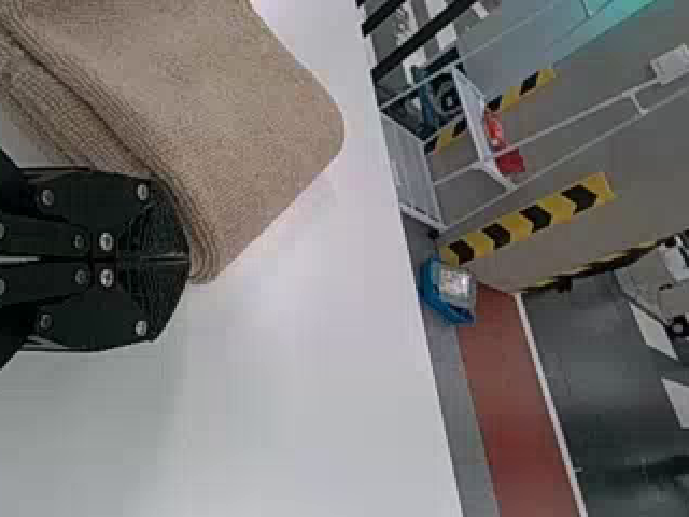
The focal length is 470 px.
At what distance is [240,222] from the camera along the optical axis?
9.01 inches

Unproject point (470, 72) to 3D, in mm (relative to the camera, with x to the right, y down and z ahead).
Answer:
(665, -983, 2453)

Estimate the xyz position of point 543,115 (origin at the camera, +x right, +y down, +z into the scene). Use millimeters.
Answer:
(901, -648, 2099)

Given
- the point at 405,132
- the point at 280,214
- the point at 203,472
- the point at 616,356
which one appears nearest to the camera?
the point at 203,472

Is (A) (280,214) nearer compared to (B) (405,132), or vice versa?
(A) (280,214)

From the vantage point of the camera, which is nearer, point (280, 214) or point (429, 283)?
point (280, 214)

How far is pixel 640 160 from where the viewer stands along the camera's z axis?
69.99 inches

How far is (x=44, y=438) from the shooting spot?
167 mm

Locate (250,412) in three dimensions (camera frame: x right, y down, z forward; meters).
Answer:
(-0.047, 0.077, 0.234)

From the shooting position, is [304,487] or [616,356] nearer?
[304,487]

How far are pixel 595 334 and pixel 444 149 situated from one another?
268.6 centimetres

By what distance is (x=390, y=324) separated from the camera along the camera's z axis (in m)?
0.347

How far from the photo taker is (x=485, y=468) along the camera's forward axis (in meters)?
2.043

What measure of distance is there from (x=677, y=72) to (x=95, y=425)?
2.086 m

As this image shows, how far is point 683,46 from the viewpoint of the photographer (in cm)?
176.1

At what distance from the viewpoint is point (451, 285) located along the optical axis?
6.785ft

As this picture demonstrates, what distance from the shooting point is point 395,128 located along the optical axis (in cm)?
233.4

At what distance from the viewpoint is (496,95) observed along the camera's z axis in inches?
91.72

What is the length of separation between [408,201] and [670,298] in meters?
7.010

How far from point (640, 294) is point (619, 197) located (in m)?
5.461

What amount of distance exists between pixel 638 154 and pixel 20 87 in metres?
2.068

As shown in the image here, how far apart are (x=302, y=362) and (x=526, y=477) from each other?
2422 mm

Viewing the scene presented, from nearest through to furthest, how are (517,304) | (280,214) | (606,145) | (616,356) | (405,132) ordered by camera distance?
(280,214)
(606,145)
(405,132)
(517,304)
(616,356)
